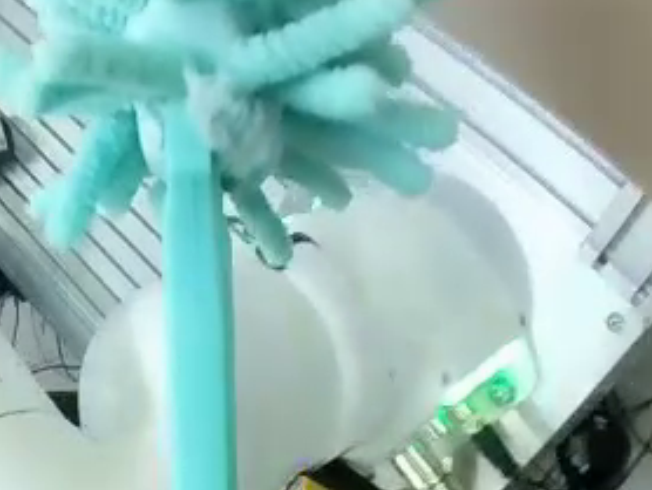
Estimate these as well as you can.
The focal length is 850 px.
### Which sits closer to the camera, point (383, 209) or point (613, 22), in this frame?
point (613, 22)

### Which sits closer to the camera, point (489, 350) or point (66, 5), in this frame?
point (66, 5)

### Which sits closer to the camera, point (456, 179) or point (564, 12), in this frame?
point (564, 12)

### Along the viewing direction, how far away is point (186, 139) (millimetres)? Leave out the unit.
115

